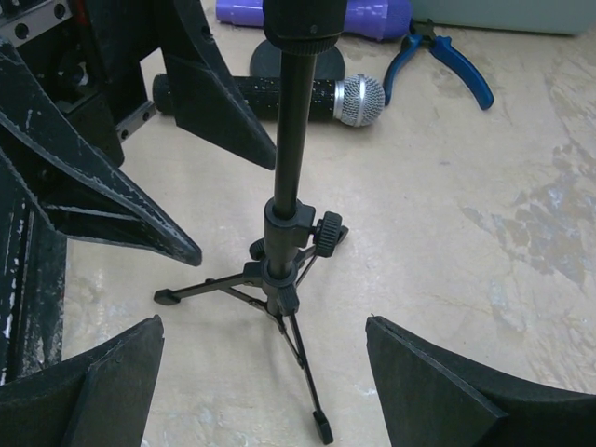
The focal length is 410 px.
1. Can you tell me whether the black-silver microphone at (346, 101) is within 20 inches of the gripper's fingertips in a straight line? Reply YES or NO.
YES
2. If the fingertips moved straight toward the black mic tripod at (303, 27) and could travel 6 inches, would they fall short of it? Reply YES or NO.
NO
